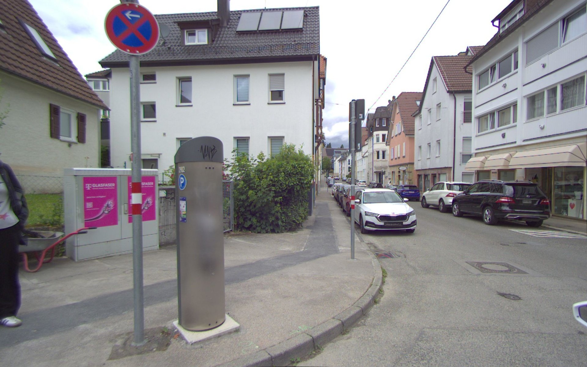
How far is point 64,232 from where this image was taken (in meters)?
4.49

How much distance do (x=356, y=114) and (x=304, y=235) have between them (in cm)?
390

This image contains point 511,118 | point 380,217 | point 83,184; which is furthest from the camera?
point 511,118

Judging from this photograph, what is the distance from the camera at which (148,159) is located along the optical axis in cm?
1591

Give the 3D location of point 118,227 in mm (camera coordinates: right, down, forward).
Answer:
(-3207, 737, 5453)

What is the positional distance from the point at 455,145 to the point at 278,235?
22548 millimetres

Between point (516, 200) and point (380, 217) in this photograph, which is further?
point (516, 200)

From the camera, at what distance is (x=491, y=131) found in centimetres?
1846

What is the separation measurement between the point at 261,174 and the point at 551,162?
12455mm

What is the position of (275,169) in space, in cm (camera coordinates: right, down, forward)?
(-66, -51, 1009)

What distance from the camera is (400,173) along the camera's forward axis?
133ft

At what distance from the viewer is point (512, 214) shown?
11294 millimetres

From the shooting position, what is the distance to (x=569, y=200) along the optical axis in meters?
13.3

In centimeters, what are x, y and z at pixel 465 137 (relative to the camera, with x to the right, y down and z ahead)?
(1446, -393, 2570)

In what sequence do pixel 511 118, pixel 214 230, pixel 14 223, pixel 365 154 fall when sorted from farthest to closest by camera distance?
pixel 365 154 > pixel 511 118 > pixel 214 230 > pixel 14 223

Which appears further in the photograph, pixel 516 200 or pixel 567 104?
pixel 567 104

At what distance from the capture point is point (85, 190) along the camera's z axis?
5003 mm

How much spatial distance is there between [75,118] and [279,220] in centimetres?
900

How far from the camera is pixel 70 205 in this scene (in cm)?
507

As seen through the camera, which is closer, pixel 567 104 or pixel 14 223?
pixel 14 223

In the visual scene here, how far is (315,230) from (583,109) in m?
11.8

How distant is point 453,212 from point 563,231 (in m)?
4.97

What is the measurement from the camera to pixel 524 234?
9.54 meters
